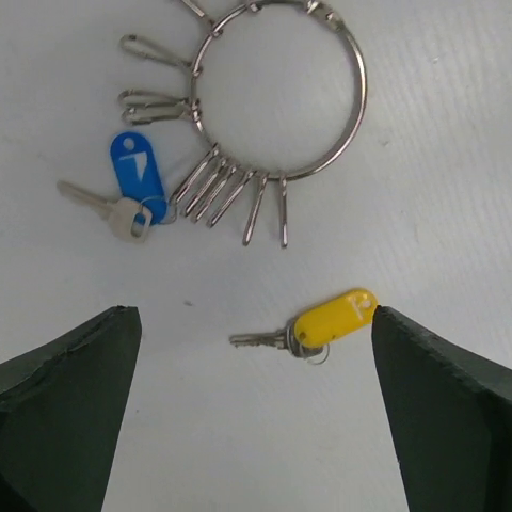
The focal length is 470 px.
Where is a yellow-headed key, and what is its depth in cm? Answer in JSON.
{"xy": [332, 320], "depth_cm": 26.0}
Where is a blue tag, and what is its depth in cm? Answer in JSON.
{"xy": [130, 148], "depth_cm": 23.9}
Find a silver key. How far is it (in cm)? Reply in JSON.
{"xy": [121, 210], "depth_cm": 25.0}
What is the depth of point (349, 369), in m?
0.276
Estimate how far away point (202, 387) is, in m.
0.288
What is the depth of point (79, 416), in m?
0.101
